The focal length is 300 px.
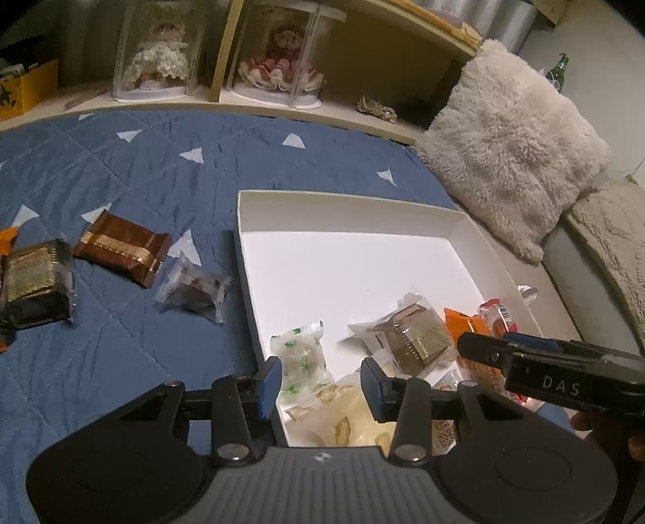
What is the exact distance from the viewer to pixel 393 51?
0.601m

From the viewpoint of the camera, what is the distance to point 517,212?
47.1 cm

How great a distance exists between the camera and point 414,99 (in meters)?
0.745

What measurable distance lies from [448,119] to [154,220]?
1.758 feet

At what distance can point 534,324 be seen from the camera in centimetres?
30.1

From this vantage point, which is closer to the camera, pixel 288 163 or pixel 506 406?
pixel 506 406

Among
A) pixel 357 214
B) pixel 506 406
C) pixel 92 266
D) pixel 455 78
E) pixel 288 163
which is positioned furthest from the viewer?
pixel 455 78

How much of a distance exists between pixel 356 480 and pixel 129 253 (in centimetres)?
24.7

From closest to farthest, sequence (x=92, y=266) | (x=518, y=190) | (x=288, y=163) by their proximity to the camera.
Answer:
(x=92, y=266) < (x=288, y=163) < (x=518, y=190)

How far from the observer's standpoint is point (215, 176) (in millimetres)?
319

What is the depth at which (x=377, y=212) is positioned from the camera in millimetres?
338

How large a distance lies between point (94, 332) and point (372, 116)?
2.199 ft

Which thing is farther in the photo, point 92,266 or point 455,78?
point 455,78

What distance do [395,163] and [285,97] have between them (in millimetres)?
238

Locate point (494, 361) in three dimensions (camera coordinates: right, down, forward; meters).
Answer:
(0.099, 0.039, 0.150)

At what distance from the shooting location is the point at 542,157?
0.399m

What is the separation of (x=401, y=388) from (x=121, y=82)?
1.957 ft

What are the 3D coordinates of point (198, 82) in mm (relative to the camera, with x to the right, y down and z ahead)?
(-231, -396, 426)

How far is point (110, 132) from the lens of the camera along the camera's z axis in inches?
11.60

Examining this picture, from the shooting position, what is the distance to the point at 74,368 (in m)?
0.161

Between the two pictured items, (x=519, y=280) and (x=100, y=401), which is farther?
(x=519, y=280)

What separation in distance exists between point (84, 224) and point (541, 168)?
0.688m

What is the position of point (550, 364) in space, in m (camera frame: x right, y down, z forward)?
(0.108, 0.034, 0.110)
